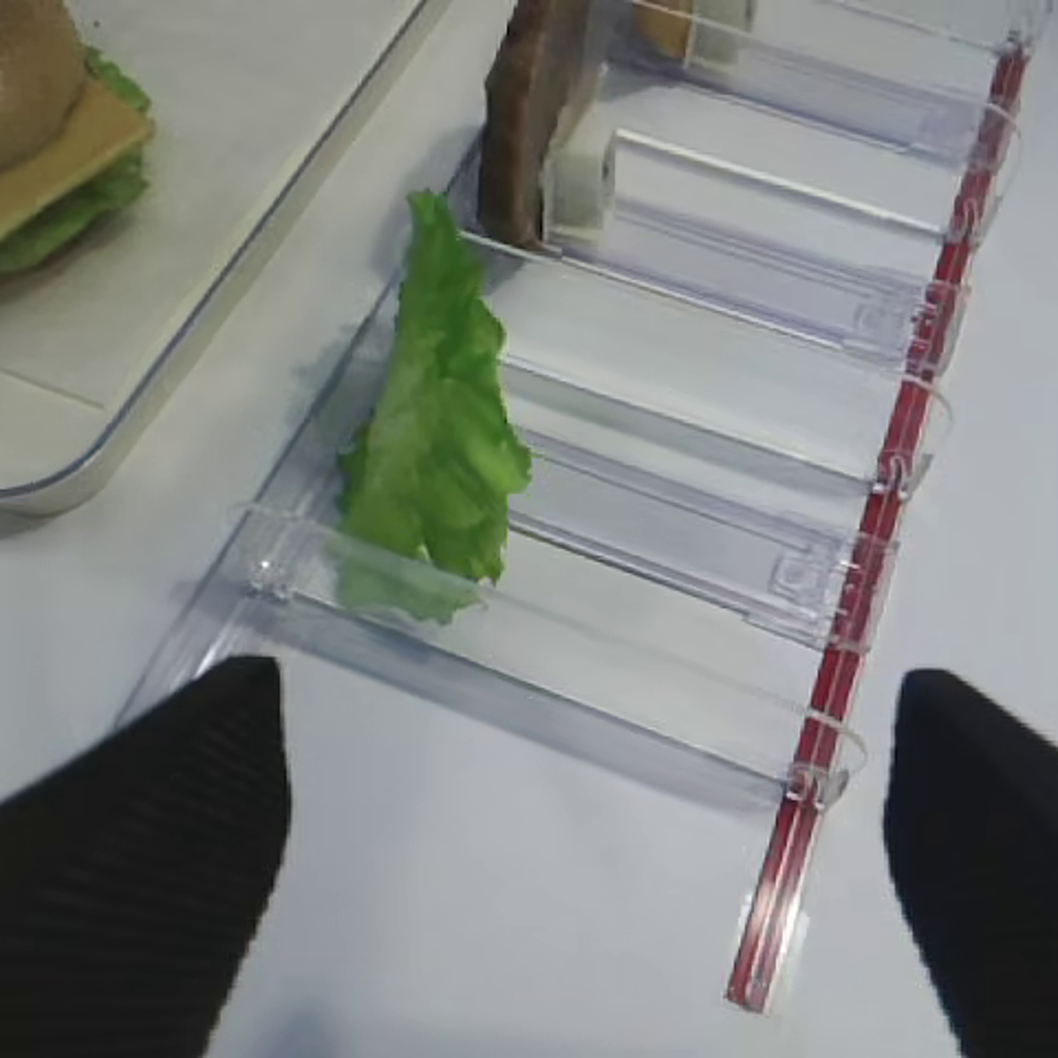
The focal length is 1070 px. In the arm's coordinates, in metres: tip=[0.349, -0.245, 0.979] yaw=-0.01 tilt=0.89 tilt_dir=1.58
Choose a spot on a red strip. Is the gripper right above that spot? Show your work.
Red strip: pixel (796, 827)
Spot straight below the gripper: (611, 931)
Gap right in the image ≈ 0.051 m
Gap up in the image ≈ 0.027 m
Image right, in the arm's axes = (cos(yaw), sin(yaw)) = (cos(-0.01), sin(-0.01)) = (1.000, -0.010)
Image up, in the arm's axes = (-sin(yaw), cos(yaw)) = (0.010, 1.000)
Move = gap right × image right + gap up × image up = 0.051 × (1.000, -0.010) + 0.027 × (0.010, 1.000) = (0.051, 0.026) m
Goal = tip + move = (0.349, -0.245) + (0.051, 0.026) = (0.400, -0.219) m
Distance to move = √(0.051² + 0.026²) = 0.057 m
Lined up (within 0.02 m)? 0.057 ≥ 0.02, so no
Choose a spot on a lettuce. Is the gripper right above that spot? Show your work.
Lettuce: pixel (433, 472)
Spot straight below the gripper: (611, 931)
Gap right in the image ≈ -0.044 m
Gap up in the image ≈ 0.102 m
Image right, in the arm's axes = (cos(yaw), sin(yaw)) = (cos(-0.01), sin(-0.01)) = (1.000, -0.010)
Image up, in the arm's axes = (-sin(yaw), cos(yaw)) = (0.010, 1.000)
Move = gap right × image right + gap up × image up = -0.044 × (1.000, -0.010) + 0.102 × (0.010, 1.000) = (-0.043, 0.102) m
Goal = tip + move = (0.349, -0.245) + (-0.043, 0.102) = (0.306, -0.143) m
Distance to move = √((-0.043)² + 0.102²) = 0.111 m
Lined up (within 0.02 m)? 0.111 ≥ 0.02, so no
